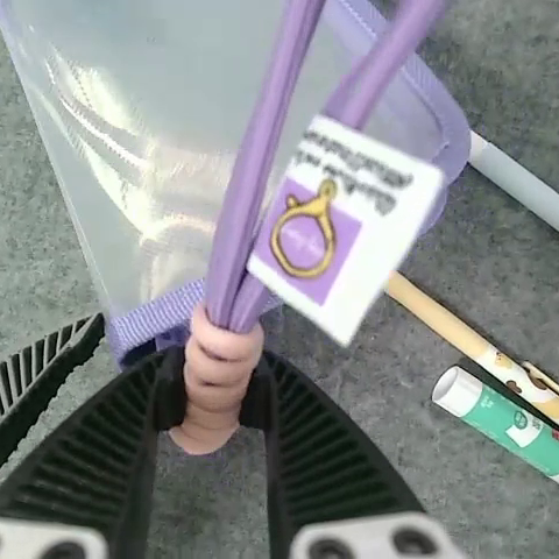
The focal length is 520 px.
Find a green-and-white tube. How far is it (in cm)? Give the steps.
Pixel: (546, 448)
Edges: (513, 453), (536, 418)
Span in the image = √((536 - 513)² + (453 - 418)²) = 42 px
Real span ≈ 1.9 cm
Depth = focal length × real span / span in the image = 520 × 1.9 / 42 = 23.5 cm
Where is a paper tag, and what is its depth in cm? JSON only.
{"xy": [349, 209], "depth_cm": 8.6}
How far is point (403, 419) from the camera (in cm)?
25.4
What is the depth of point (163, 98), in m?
0.259
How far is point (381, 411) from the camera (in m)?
0.256
